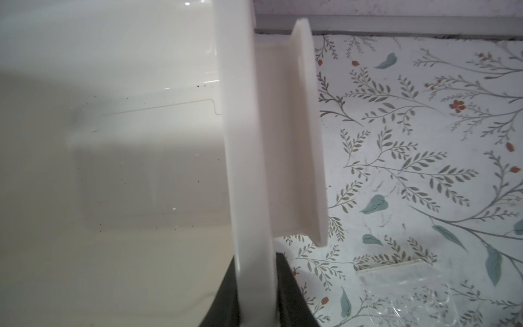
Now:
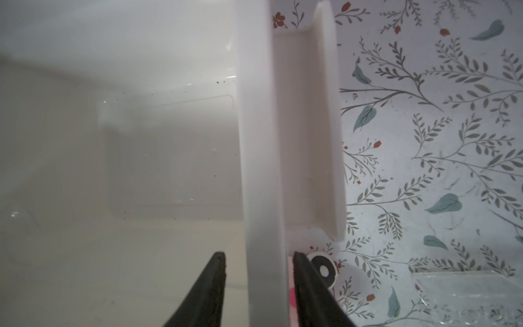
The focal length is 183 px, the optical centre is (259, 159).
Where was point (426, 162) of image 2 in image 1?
[356, 169]
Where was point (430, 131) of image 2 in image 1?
[355, 143]
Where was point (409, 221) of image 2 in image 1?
[348, 223]
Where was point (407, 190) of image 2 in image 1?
[343, 195]
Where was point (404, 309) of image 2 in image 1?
[355, 307]
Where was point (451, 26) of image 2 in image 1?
[359, 59]
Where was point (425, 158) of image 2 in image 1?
[354, 166]
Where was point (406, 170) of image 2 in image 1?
[341, 178]
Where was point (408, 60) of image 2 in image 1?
[331, 86]
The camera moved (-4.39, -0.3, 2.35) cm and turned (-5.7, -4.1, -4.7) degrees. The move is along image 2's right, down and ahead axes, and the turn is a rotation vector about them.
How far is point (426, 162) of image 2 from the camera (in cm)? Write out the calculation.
Match in image 1: (356, 169)
Lens distortion: small
With the camera's turn undone = (356, 169) rotated by (5.7, 4.1, 4.7) degrees = (373, 160)
Parallax in x = 373 − 426 = -53 px
Pixels from centre = 373 − 259 = 114 px
Depth = (focal length × move right − pixels from centre × move ahead) ÷ parallax = (183 × (-4.39) − 114 × 2.35) ÷ (-53) = (-803.37 − 267.9) ÷ (-53) = -1071.27 ÷ (-53) = 20.2 cm
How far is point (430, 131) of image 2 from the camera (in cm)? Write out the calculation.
Match in image 1: (355, 143)
Lens distortion: small
With the camera's turn undone = (355, 143) rotated by (5.7, 4.1, 4.7) degrees = (375, 132)
Parallax in x = 375 − 430 = -55 px
Pixels from centre = 375 − 259 = 116 px
Depth = (focal length × move right − pixels from centre × move ahead) ÷ parallax = (183 × (-4.39) − 116 × 2.35) ÷ (-55) = (-803.37 − 272.6) ÷ (-55) = -1075.97 ÷ (-55) = 19.6 cm
